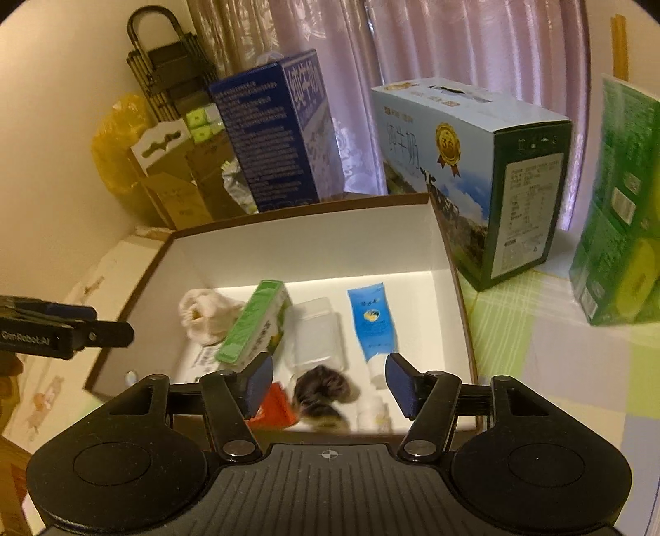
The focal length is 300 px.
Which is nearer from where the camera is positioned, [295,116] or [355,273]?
[295,116]

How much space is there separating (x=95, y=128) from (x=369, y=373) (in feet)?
5.358

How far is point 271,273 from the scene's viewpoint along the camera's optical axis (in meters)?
0.412

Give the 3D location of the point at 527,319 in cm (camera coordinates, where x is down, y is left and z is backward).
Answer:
(3.9, -22.6, -29.5)

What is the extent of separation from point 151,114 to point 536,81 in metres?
1.670

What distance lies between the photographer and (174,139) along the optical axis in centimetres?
120.4

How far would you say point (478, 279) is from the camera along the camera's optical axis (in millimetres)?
327

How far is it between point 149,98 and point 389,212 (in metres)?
1.556

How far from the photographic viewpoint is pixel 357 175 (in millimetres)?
1485

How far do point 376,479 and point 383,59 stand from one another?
4.433 feet

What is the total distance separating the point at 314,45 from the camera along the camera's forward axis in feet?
3.470

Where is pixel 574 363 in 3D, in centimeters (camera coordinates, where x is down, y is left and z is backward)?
(8.2, -26.0, -24.0)

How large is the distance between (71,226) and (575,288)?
1.788 metres

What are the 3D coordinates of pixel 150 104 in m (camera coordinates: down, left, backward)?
(-0.919, 0.893, -1.192)

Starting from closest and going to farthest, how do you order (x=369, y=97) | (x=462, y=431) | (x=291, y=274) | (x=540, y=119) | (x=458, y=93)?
(x=462, y=431) < (x=540, y=119) < (x=458, y=93) < (x=291, y=274) < (x=369, y=97)

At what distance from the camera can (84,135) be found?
40.12 inches

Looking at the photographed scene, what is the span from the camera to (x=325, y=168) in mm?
424

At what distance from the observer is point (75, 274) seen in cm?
119.8

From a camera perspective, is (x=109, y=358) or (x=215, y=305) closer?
(x=109, y=358)

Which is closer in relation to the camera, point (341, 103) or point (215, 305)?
point (215, 305)

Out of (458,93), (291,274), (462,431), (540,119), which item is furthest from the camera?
(291,274)

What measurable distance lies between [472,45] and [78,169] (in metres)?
1.787

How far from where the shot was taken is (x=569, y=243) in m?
0.347
